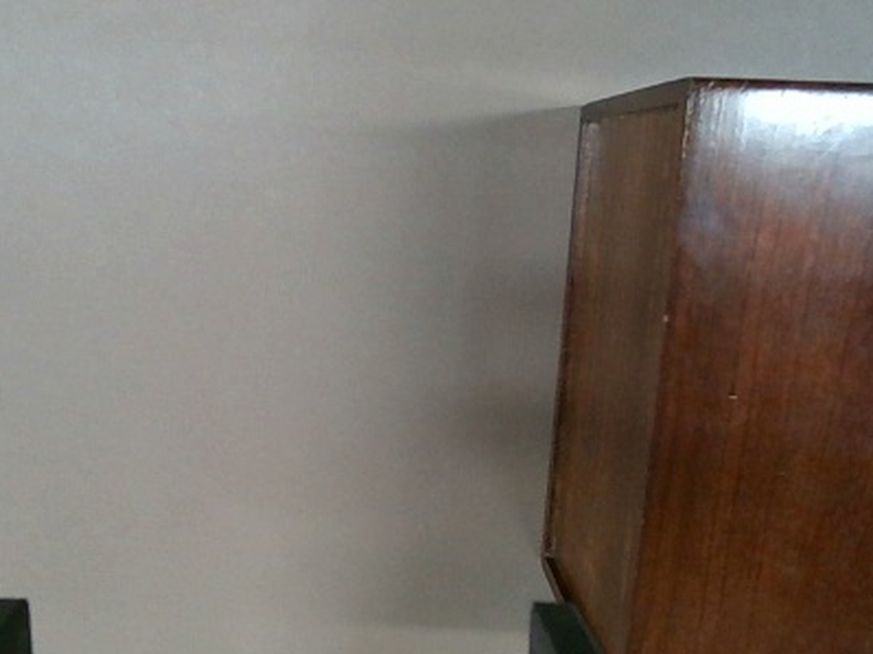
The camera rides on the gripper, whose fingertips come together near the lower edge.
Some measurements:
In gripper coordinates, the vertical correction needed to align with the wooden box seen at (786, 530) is 6.4 cm down.
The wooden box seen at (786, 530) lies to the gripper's right.
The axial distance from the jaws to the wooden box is 25.8 cm.
